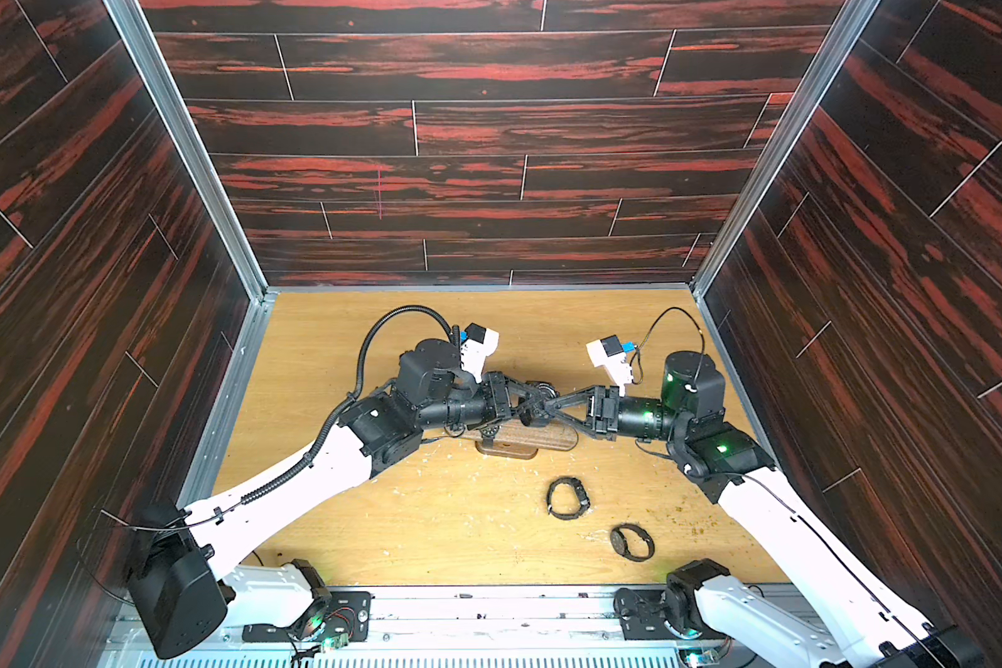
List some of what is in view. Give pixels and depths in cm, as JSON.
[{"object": "thin black band watch", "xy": [616, 537], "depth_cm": 81.5}, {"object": "black watch with strap", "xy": [584, 501], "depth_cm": 83.8}]
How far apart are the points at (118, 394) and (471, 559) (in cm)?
66.3
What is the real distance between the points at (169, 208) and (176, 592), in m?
0.755
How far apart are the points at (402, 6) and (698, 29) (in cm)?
49.4
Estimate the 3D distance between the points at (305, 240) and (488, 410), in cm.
73.3
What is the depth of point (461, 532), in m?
0.845
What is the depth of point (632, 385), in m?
0.658
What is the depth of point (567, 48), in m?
0.790
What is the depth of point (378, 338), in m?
0.705
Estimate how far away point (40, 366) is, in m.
0.616
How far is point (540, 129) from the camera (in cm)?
90.3
